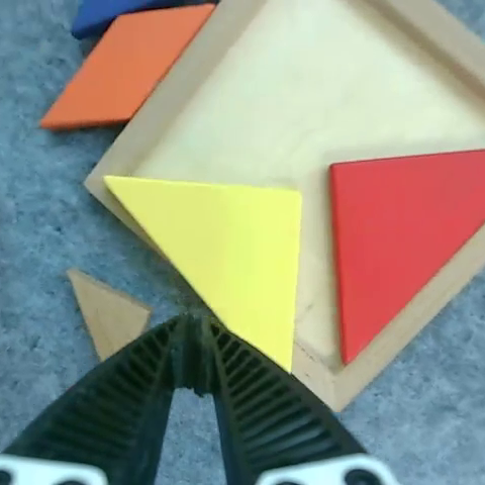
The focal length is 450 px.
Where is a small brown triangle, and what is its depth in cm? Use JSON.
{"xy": [115, 318], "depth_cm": 16.3}
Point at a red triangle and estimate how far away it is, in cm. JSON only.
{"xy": [407, 211], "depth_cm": 14.8}
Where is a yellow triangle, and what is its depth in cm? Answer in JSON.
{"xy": [227, 236], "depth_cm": 15.4}
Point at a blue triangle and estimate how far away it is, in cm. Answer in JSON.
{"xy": [95, 15], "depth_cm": 15.6}
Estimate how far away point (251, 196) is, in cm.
15.2
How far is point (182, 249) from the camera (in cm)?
15.6
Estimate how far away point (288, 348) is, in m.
0.155
